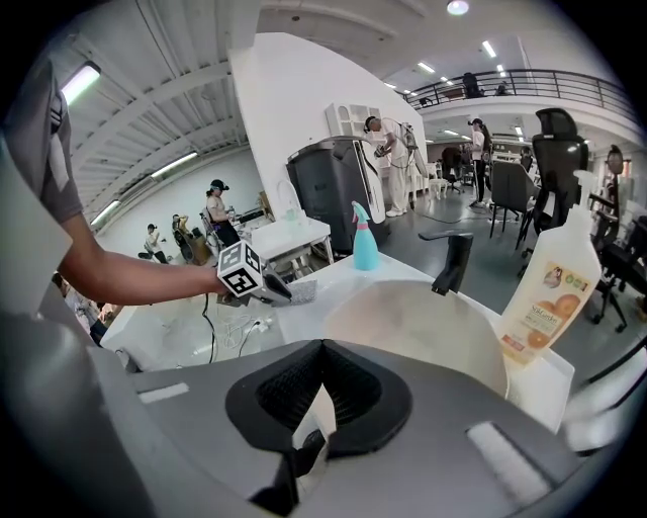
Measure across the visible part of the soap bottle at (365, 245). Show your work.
Actual span: about 18.7 cm
Opposite edges: (365, 210), (366, 270)
Span in the image = sqrt((366 - 365)^2 + (270 - 210)^2) = 60 px
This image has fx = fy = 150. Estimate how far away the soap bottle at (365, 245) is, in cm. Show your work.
Depth = focal length * actual span / span in the image = 150 * 18.7 / 60 = 46.8 cm
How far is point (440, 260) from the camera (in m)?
1.198
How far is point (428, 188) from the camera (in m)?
3.241
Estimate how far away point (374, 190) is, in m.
1.301
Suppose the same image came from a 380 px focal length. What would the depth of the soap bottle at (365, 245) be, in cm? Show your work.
Depth = focal length * actual span / span in the image = 380 * 18.7 / 60 = 118.4 cm
